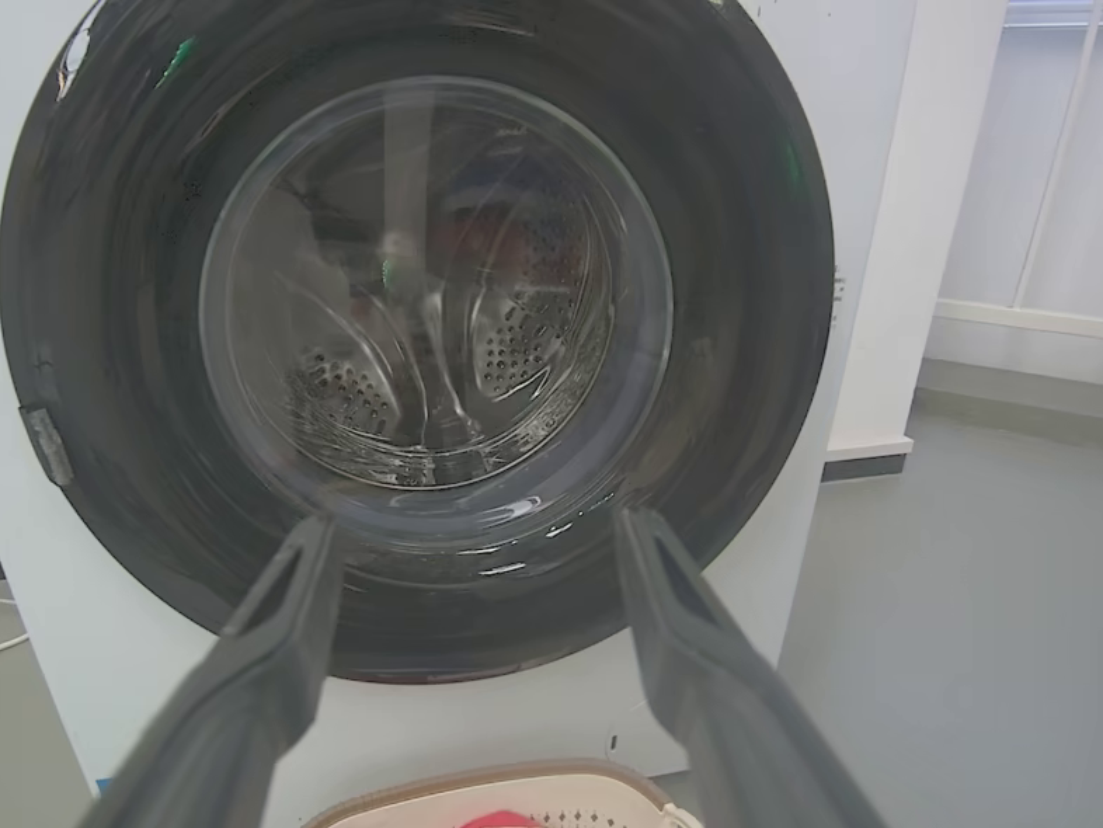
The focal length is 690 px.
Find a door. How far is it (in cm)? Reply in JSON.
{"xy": [476, 522], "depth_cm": 52.7}
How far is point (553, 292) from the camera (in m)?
0.480
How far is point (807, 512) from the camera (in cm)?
57.2
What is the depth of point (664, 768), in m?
0.685
